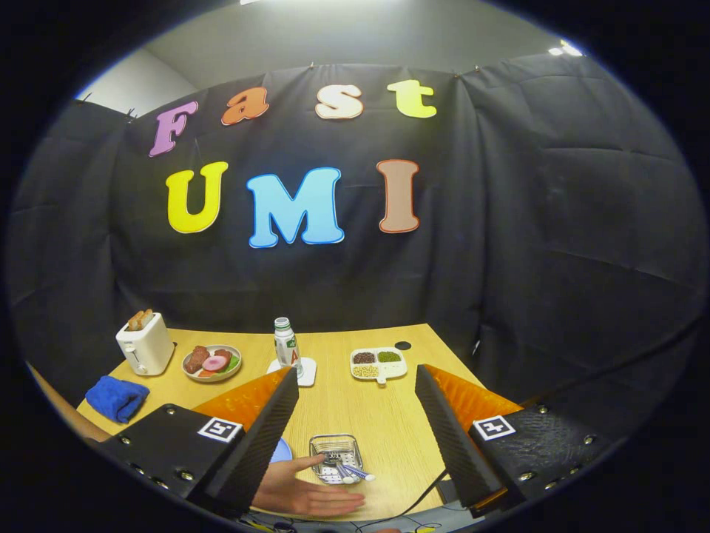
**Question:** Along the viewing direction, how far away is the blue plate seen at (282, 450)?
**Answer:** approx. 30.7 centimetres

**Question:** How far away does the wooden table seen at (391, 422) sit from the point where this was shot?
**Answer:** approx. 41.0 centimetres

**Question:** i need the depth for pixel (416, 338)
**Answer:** approx. 81.2 centimetres

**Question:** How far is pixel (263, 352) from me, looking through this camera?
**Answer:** approx. 73.6 centimetres

